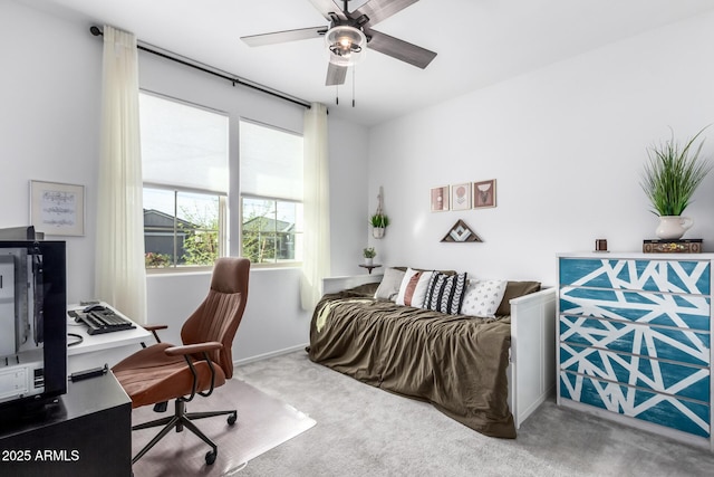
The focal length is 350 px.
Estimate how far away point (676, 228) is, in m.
2.268
